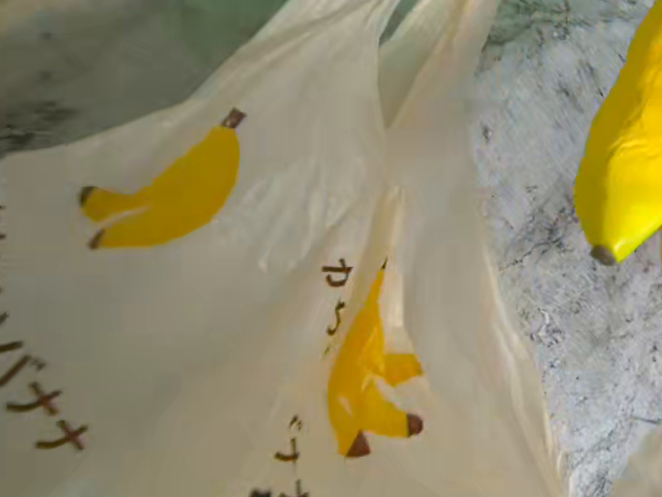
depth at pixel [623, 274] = 0.387 m
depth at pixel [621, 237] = 0.143 m
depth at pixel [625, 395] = 0.367 m
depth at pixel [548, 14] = 0.428 m
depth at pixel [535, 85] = 0.409 m
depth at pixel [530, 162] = 0.392 m
